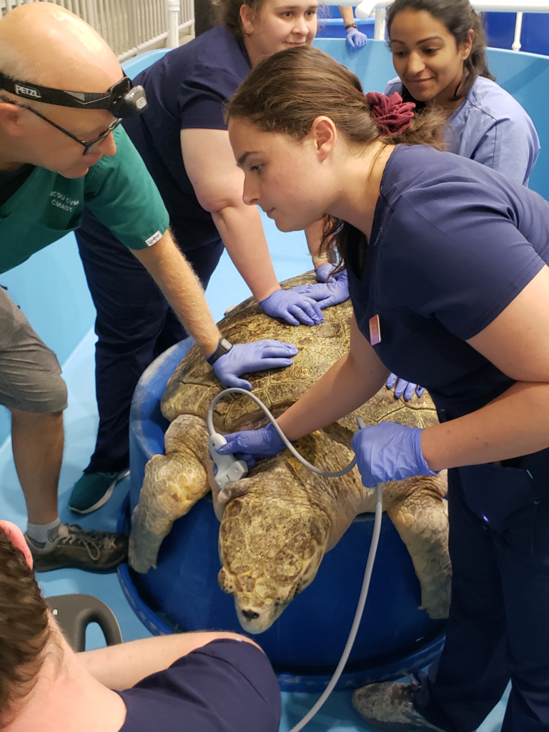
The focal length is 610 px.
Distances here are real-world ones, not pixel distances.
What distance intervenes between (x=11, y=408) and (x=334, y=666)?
1.05 metres

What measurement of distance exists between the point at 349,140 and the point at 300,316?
795 mm

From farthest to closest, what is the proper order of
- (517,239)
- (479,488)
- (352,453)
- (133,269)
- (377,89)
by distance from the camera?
(377,89)
(133,269)
(352,453)
(479,488)
(517,239)

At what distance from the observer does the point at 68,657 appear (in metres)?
0.61

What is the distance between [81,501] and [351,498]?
97 cm

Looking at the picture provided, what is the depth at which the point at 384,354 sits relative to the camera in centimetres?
102

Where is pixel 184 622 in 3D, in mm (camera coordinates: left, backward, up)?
(234, -1602, -668)

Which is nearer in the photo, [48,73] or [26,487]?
[48,73]

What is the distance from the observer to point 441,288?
0.82 meters

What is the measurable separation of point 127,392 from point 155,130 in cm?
83

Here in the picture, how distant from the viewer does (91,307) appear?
2961 millimetres

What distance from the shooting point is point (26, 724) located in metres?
0.56

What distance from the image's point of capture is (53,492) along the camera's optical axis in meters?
1.75

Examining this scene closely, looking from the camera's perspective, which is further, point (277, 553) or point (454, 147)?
point (454, 147)

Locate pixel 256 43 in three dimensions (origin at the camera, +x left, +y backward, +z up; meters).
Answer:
(0.05, -1.64, 0.86)

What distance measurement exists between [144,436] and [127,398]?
0.42m

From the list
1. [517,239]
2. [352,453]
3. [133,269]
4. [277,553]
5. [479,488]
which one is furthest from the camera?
[133,269]

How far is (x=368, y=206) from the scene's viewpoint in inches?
37.2

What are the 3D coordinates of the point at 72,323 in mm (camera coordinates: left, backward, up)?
(917, -2789, 193)

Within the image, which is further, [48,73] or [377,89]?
[377,89]

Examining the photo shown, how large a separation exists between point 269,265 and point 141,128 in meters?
0.59

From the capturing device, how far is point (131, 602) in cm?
172

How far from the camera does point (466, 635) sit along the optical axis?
1275 mm
